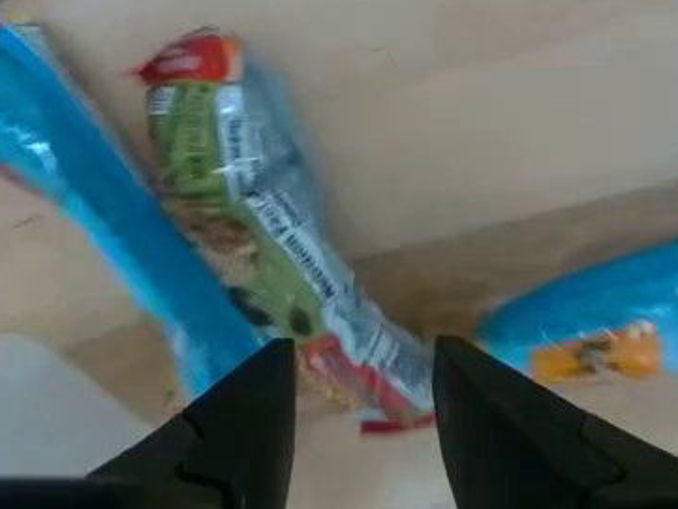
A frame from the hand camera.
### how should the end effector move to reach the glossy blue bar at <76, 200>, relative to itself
left 2.6 inches, up 0.8 inches and forward 1.7 inches

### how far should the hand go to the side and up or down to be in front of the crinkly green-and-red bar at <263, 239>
left 0.9 inches and up 0.4 inches

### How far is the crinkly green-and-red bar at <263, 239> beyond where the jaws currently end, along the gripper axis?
1.8 inches

